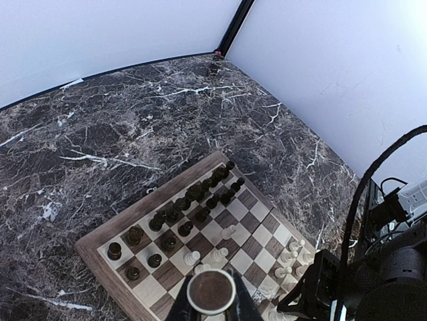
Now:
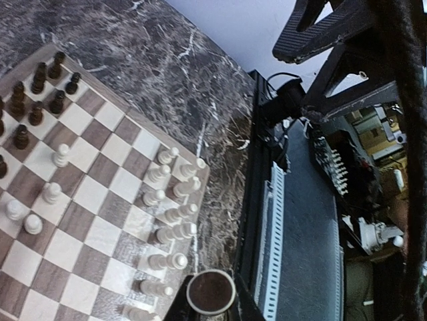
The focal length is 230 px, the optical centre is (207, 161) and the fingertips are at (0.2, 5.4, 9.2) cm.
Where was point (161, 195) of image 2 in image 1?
[287, 271]
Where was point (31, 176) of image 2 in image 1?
[204, 240]
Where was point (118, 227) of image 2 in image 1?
[255, 286]
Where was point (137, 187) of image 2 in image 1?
[272, 263]
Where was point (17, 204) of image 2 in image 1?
[193, 256]
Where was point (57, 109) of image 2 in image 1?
[226, 201]
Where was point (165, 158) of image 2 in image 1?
[294, 246]
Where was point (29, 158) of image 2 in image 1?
[204, 229]
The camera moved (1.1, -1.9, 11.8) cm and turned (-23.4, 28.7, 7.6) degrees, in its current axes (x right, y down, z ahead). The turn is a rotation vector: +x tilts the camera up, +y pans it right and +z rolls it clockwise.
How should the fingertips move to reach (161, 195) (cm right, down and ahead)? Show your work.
In image 1: (287, 271)
Lens distortion: too large to triangulate
Depth ~ 23.0 cm
Right of the camera ~ -4.8 cm
Down from the camera ~ 3.5 cm
From the fingertips = (right, down, depth) - fingertips = (-4.8, 3.5, 23.0) - (0.2, 5.4, 9.2) = (-5.0, -1.9, 13.8) cm
Would closing now pinch that exact spot? no
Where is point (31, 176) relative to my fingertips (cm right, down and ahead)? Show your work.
In image 1: (204, 240)
Lens distortion: too large to triangulate
Depth ~ 16.5 cm
Right of the camera ~ -16.0 cm
Down from the camera ~ 1.3 cm
From the fingertips = (right, down, depth) - fingertips = (-16.0, 1.3, 16.5) - (0.2, 5.4, 9.2) = (-16.2, -4.1, 7.3) cm
Would closing now pinch that exact spot? no
